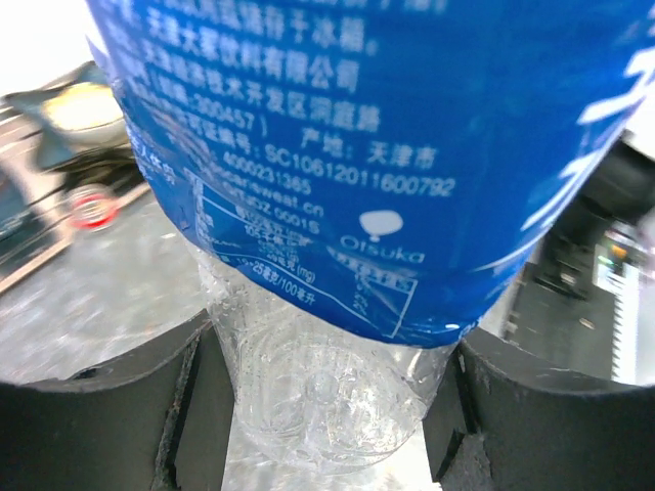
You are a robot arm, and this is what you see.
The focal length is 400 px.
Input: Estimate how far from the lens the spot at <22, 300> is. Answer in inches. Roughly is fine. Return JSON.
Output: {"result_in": 15}
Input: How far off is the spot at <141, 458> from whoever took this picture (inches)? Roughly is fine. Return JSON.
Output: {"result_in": 3}
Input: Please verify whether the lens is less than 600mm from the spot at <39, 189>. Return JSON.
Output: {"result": true}
